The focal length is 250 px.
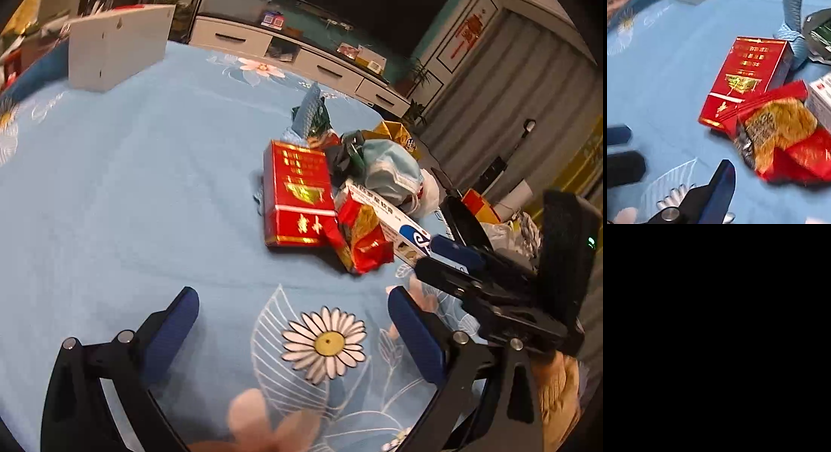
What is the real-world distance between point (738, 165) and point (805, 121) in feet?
0.22

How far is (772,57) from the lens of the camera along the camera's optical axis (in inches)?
8.18

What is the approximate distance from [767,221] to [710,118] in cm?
9.5

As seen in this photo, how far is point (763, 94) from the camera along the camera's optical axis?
0.18m

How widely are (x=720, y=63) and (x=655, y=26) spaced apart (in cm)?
24.4

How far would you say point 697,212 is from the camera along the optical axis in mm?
87

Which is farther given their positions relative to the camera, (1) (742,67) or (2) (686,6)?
(2) (686,6)

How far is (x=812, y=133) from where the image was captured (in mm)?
170

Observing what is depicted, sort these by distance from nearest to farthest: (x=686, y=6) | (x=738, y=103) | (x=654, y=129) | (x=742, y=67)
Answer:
(x=738, y=103), (x=742, y=67), (x=654, y=129), (x=686, y=6)

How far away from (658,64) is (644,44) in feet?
0.33

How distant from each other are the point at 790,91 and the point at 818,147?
1.78 inches

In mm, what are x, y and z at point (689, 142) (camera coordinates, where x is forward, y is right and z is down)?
(240, -29, 28)

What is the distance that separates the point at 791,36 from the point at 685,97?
0.438 ft

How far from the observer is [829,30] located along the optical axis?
0.607 ft

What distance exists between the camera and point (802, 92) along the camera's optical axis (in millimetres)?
179

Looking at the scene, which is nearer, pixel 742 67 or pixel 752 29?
pixel 742 67

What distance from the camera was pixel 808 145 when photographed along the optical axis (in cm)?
16.8

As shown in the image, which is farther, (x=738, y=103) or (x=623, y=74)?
(x=623, y=74)

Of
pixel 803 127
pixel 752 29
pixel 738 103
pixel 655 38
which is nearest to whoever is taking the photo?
pixel 803 127

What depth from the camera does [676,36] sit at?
401 mm

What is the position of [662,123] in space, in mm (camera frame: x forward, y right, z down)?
(275, -63, 13)

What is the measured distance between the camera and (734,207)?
180 mm

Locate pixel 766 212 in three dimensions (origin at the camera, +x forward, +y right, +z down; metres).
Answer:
(0.168, 0.030, 0.071)
